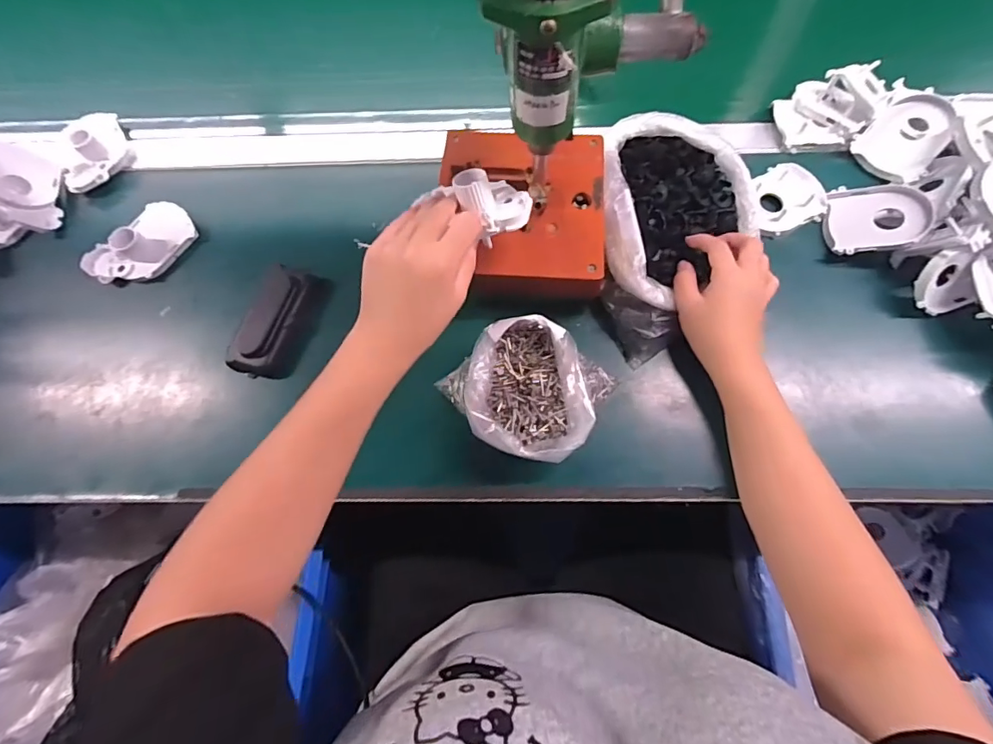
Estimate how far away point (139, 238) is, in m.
0.487
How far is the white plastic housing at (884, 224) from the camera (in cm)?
47.0
